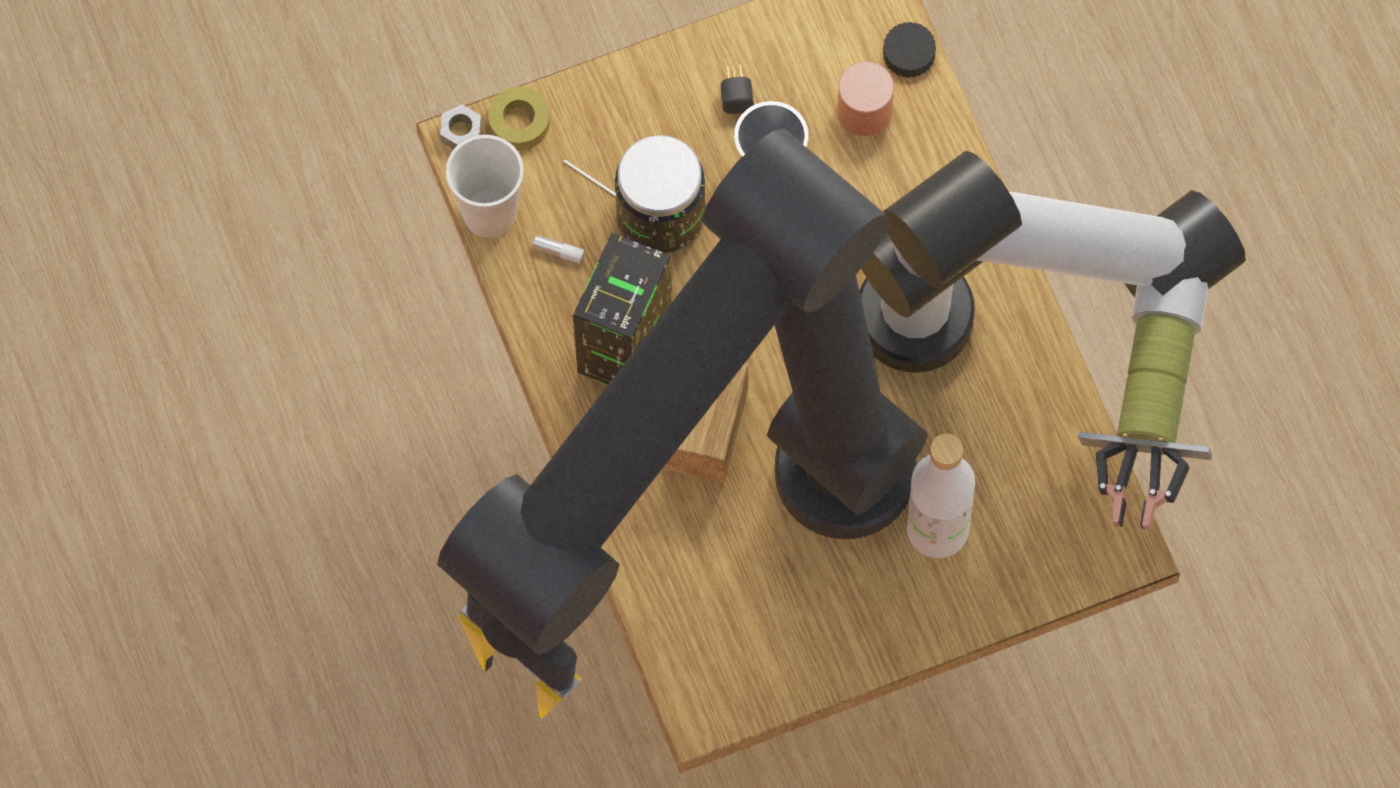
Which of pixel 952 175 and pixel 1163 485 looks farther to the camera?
pixel 1163 485

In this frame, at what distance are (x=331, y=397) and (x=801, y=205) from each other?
159.3cm

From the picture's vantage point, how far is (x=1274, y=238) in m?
5.782

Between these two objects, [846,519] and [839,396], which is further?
[846,519]

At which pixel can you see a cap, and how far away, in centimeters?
(909,49), 518.0 centimeters

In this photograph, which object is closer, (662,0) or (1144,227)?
(1144,227)

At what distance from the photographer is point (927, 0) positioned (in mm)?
5885

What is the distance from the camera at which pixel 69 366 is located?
573.9cm

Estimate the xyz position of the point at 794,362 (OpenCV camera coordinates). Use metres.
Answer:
(0.083, -0.028, 4.569)

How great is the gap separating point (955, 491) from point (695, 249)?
42.8 centimetres

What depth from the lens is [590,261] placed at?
5.125m

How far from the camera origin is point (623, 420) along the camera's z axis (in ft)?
14.069

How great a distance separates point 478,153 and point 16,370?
2.879ft

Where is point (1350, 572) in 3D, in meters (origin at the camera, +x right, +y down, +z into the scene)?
(0.709, 0.194, 5.647)

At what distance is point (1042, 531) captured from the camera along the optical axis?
502.5 centimetres

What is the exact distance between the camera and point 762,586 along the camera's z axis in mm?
5008

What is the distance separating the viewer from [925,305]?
497.5 centimetres

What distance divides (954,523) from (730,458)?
253 millimetres

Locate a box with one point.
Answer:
(620, 306)
